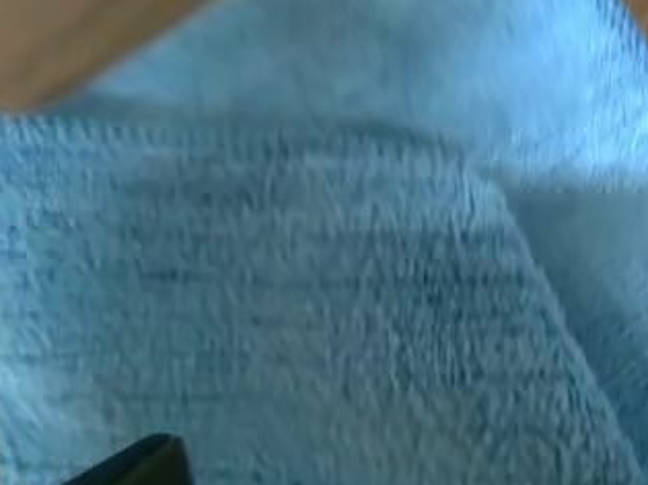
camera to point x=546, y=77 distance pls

About 5.2 inches.

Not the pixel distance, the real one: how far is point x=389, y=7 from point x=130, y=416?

About 3.8 inches.

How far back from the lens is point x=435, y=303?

About 4.6 inches.

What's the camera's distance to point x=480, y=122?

About 5.2 inches.

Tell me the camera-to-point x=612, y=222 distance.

About 4.7 inches.

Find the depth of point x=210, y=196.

About 5.2 inches.

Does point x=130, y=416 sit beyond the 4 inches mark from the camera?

Yes.

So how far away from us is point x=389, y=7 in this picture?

About 5.7 inches.

